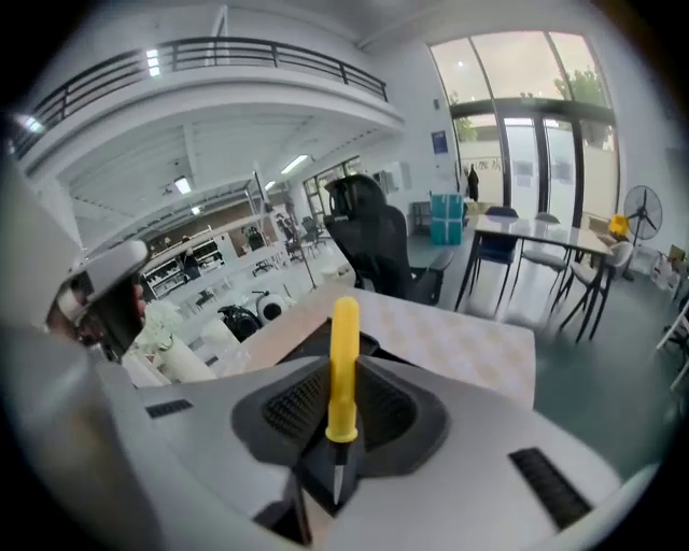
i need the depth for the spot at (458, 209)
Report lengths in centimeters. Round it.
That's 238 cm.
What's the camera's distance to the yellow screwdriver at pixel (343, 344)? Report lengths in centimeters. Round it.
The camera is 12 cm from the yellow screwdriver at pixel (343, 344).
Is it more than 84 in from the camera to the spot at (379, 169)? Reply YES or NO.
YES
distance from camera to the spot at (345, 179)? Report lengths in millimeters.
Depth: 595 mm.
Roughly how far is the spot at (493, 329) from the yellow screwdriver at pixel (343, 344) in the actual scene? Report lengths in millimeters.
It's about 413 mm.
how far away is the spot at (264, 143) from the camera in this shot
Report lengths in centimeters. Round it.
It's roughly 243 cm from the lens.
